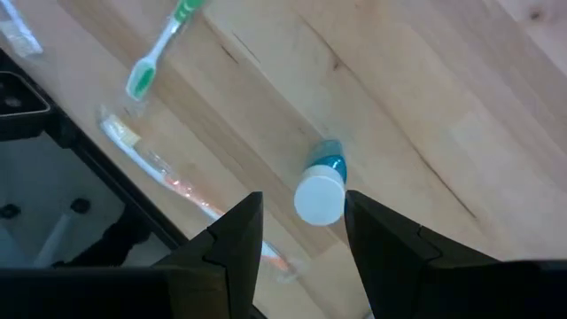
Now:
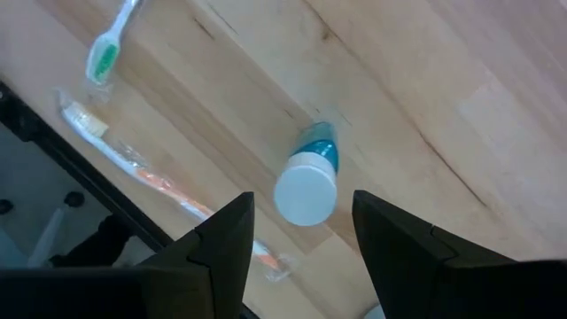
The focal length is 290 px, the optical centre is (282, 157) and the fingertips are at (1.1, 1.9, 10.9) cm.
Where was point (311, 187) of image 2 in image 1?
[326, 192]
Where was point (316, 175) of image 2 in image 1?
[331, 184]
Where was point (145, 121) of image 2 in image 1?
[174, 134]
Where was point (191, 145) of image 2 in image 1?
[214, 156]
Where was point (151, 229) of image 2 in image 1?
[170, 229]
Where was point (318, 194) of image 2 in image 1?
[330, 201]
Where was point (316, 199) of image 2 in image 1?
[329, 205]
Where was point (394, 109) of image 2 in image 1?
[394, 130]
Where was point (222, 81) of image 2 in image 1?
[244, 100]
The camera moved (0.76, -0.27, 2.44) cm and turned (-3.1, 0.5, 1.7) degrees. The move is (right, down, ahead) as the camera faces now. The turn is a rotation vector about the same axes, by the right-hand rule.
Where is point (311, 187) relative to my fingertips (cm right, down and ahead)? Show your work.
In image 1: (326, 192)
Lens distortion: small
With the camera's turn undone = (326, 192) rotated by (3.1, -0.5, -1.7) degrees = (324, 175)
Parallax in x = 324 - 311 = 13 px
Pixels from centre = 324 - 282 = 42 px
Depth = (focal length * move right - pixels from centre * move ahead) / parallax = (290 * 0.76 - 42 * 2.44) / 13 = (220.4 - 102.48) / 13 = 117.92 / 13 = 9.1 cm
Right of the camera = (x - centre x) * depth / focal length = (311 - 282) * 9.1 / 290 = 0.9 cm
Down from the camera = (y - centre y) * depth / focal length = (187 - 157) * 9.1 / 290 = 0.9 cm
Offset = (right, down, depth) - fingertips = (0.9, 0.9, 9.1) - (1.1, 1.9, 10.9) = (-0.2, -1.0, -1.8) cm
If I closed now, would that point be between the fingertips? maybe
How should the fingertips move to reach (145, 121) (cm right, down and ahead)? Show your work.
In image 1: (174, 134)
Lens distortion: small
With the camera's turn undone = (174, 134) rotated by (3.1, -0.5, -1.7) degrees = (170, 121)
Parallax in x = 170 - 145 = 25 px
Pixels from centre = 170 - 282 = -112 px
Depth = (focal length * move right - pixels from centre * move ahead) / parallax = (290 * 0.76 - (-112) * 2.44) / 25 = (220.4 - (-273.28)) / 25 = 493.68 / 25 = 19.7 cm
Right of the camera = (x - centre x) * depth / focal length = (145 - 282) * 19.7 / 290 = -9.3 cm
Down from the camera = (y - centre y) * depth / focal length = (121 - 157) * 19.7 / 290 = -2.4 cm
Offset = (right, down, depth) - fingertips = (-9.3, -2.4, 19.7) - (1.1, 1.9, 10.9) = (-10.4, -4.3, 8.8) cm
If I closed now, would that point be between the fingertips? no
